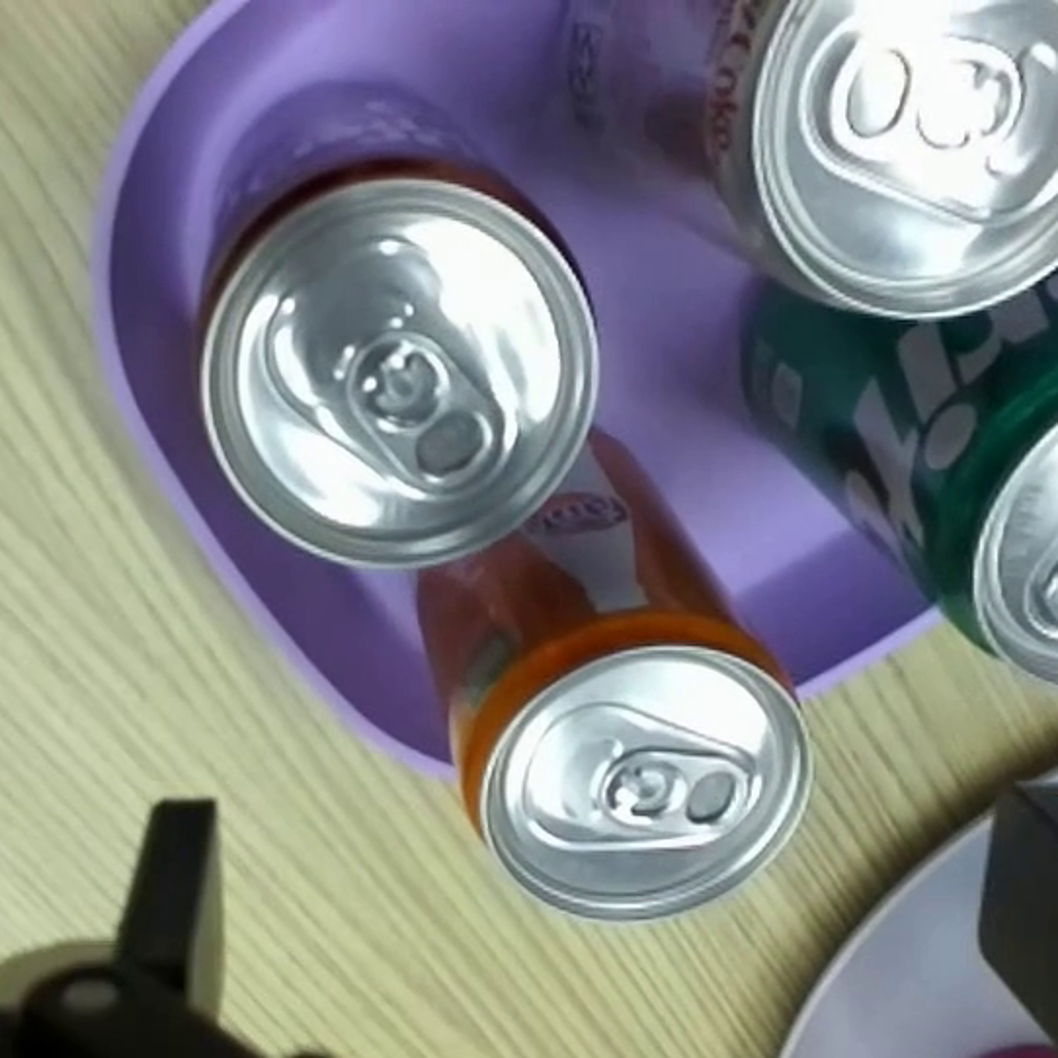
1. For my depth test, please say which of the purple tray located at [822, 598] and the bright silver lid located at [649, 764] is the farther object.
purple tray
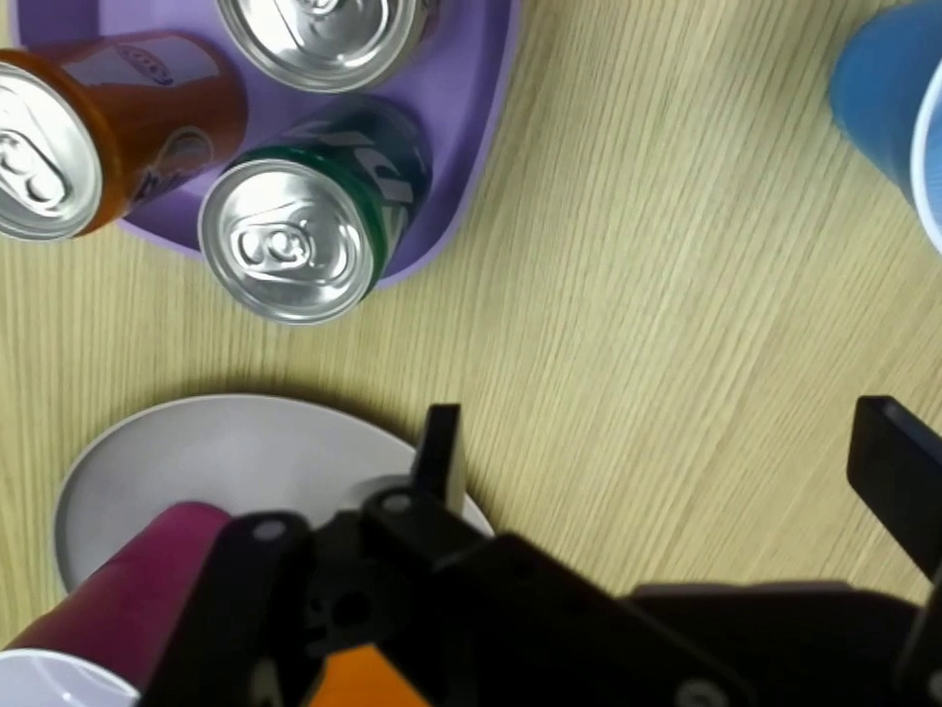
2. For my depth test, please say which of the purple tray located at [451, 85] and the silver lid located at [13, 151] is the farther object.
purple tray
